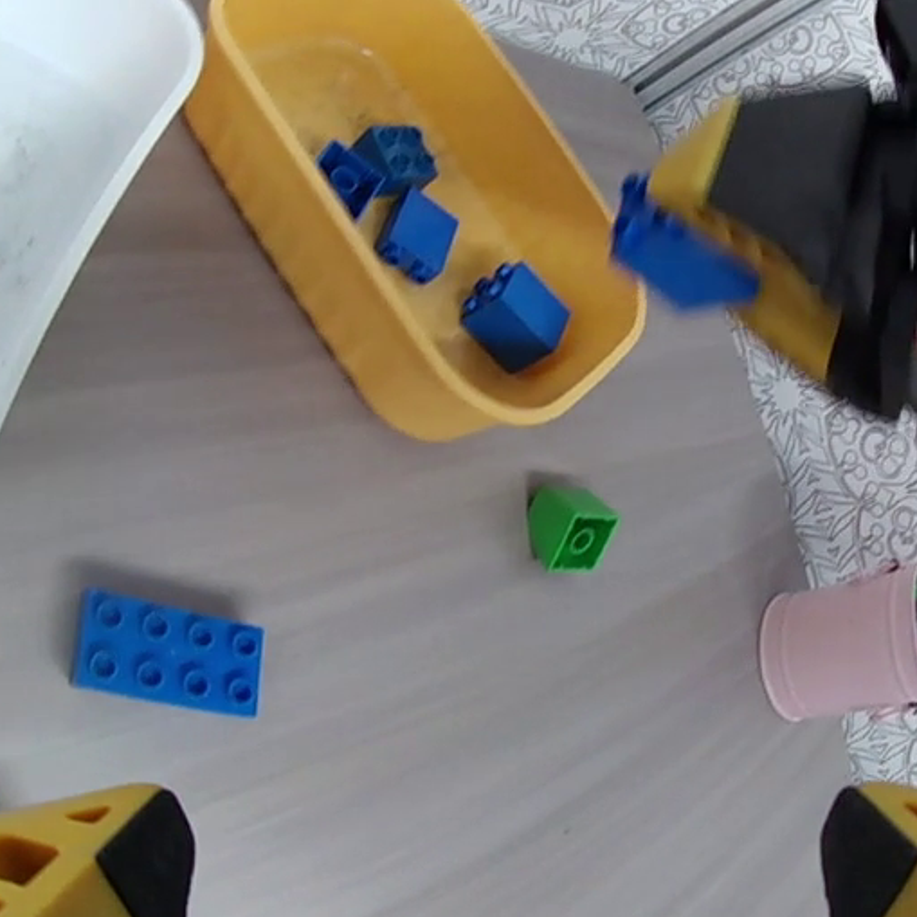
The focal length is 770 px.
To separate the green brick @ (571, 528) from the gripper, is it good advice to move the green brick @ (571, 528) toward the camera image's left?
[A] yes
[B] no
B
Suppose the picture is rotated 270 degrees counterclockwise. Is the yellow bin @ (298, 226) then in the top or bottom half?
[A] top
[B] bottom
A
